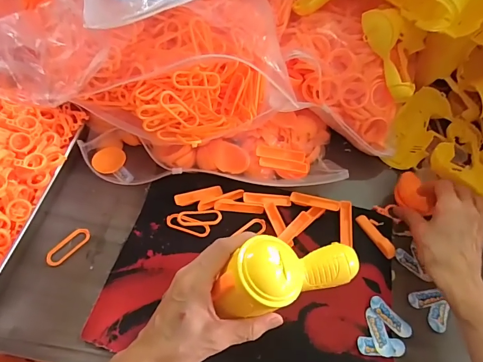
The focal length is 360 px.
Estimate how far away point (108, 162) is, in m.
0.478
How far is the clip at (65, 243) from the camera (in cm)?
42.4
